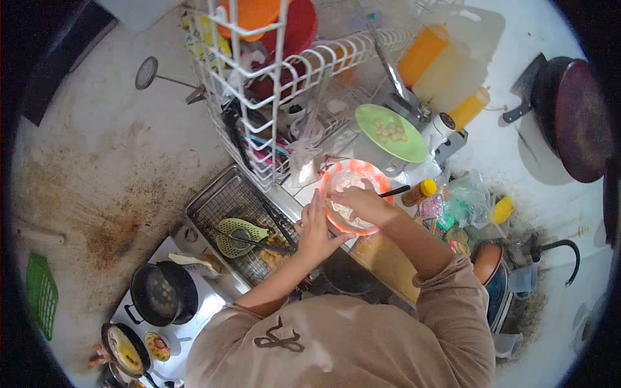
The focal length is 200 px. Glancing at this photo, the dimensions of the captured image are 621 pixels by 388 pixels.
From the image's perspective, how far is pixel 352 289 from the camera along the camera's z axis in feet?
3.555

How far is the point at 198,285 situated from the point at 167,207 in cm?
27.5

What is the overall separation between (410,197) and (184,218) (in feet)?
2.549

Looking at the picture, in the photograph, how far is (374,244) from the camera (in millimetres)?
477

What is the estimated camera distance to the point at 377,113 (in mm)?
458

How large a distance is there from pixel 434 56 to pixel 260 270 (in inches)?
33.36

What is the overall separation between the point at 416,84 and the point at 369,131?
237 millimetres

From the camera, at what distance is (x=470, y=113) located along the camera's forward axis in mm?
380

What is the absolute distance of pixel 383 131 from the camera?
43.0cm

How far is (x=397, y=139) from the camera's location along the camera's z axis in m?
0.438

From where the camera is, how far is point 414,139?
0.455m

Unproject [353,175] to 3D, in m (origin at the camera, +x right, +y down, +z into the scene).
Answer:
(0.101, -0.063, 0.513)

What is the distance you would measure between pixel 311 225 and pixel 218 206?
451mm

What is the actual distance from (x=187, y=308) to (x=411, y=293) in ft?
2.257

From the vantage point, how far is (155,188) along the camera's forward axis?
42.9 cm

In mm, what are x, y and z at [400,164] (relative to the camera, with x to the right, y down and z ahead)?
(267, -108, 574)

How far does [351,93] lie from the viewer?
0.563m

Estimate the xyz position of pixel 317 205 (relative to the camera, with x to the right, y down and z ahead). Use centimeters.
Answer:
(0.5, 1.3, 41.4)
